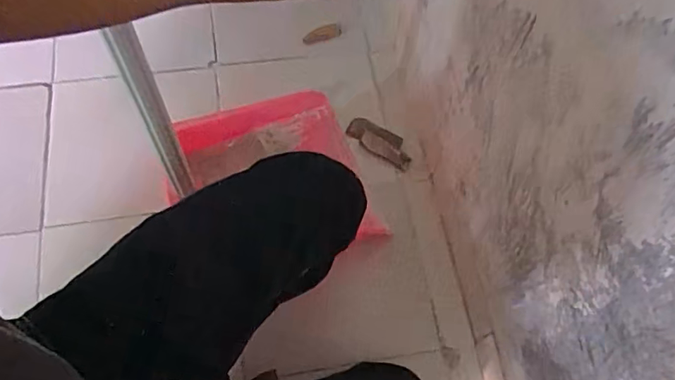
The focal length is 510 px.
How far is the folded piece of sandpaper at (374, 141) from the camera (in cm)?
93.3
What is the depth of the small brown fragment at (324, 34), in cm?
98.8
